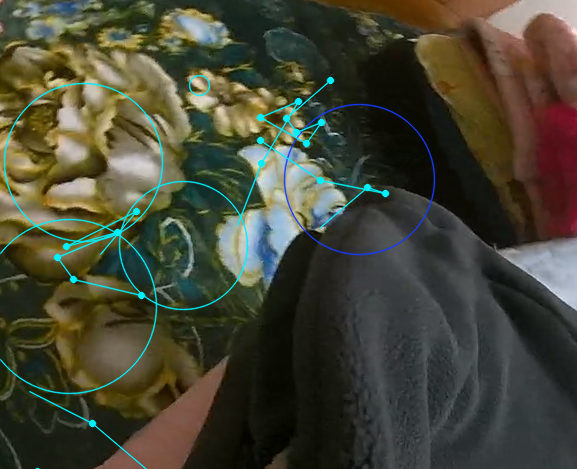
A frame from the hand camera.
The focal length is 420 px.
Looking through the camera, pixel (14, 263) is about 234 mm away.
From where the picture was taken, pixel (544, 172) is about 447 mm away.
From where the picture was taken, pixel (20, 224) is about 246 mm away.
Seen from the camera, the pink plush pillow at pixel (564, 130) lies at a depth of 396 mm.
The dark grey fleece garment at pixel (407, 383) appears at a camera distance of 89 mm.
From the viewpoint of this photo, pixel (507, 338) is 145 mm away.
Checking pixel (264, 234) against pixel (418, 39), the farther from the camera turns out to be pixel (418, 39).
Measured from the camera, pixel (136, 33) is 375 mm away.
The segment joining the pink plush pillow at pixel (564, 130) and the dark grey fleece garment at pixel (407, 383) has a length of 446 mm.
